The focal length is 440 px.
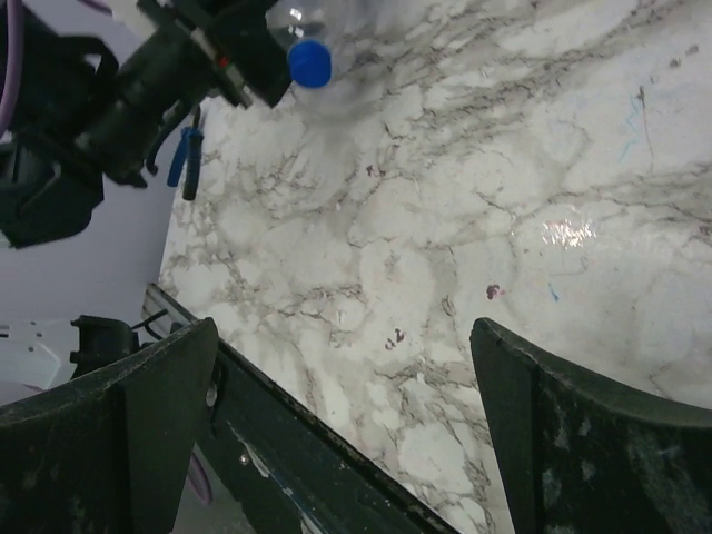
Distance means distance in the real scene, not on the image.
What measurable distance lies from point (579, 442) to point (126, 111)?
0.34 metres

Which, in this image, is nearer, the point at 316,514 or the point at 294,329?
the point at 316,514

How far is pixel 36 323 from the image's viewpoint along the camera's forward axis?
45.2 cm

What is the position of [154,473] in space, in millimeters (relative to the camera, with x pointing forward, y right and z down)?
(103, -49, 48)

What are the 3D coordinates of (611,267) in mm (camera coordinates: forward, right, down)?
(205, 119, -1)

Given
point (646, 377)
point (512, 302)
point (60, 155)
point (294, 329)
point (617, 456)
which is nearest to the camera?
point (617, 456)

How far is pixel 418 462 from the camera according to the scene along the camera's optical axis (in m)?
0.28

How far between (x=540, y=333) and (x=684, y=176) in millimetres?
96

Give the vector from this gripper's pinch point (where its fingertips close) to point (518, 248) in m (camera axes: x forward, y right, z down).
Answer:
(0.095, 0.095, -0.032)

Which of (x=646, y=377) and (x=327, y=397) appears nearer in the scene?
(x=646, y=377)

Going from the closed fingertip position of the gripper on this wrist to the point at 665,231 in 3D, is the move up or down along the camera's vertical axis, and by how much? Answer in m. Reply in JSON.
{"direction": "up", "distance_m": 0.036}

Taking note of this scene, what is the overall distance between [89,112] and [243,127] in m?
0.27

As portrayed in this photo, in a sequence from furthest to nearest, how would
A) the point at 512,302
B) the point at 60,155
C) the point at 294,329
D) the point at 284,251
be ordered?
the point at 284,251 → the point at 294,329 → the point at 60,155 → the point at 512,302

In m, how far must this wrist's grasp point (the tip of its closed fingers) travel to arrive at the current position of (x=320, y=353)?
0.23

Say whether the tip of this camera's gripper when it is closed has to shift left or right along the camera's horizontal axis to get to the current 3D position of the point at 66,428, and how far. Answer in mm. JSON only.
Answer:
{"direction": "left", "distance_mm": 44}

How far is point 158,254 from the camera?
2.628 ft

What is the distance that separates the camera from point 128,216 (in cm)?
75.6

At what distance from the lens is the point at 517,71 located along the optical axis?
0.846 ft

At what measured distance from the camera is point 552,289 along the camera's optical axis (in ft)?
0.74

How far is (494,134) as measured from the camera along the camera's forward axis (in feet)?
0.87

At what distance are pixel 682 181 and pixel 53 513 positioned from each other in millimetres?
237

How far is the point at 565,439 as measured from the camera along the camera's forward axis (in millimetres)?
81

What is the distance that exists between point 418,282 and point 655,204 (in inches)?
5.67

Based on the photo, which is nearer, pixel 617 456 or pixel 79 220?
pixel 617 456

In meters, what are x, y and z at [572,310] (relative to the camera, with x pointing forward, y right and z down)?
(0.217, 0.106, 0.020)

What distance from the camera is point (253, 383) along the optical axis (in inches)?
17.98

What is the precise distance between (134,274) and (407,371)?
0.66m
